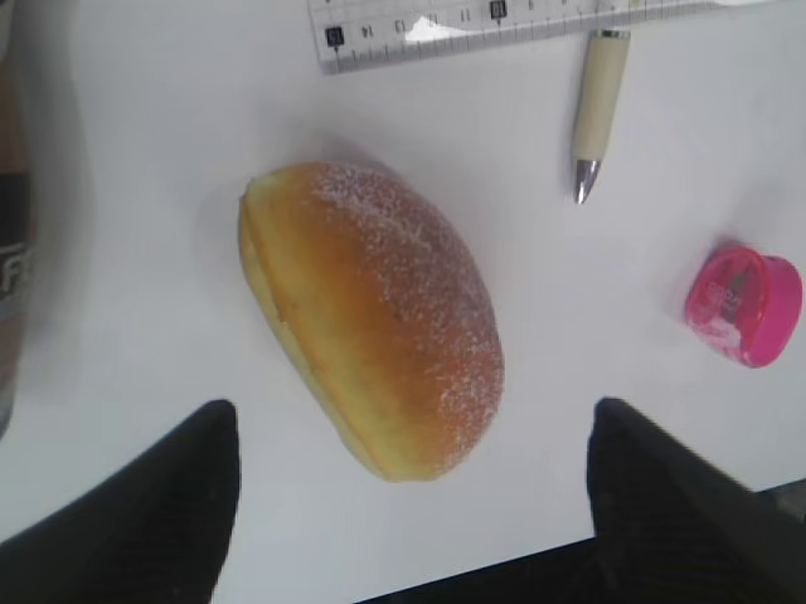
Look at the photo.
If the Nescafe coffee bottle seen at <15, 188> were knocked straight sideways toward the farther of the photo's left and right edges, which edge would it head for, left or right?
Answer: Right.
Rotating the image by a full turn, which half holds the Nescafe coffee bottle seen at <15, 188>, right or left?
Answer: Left.
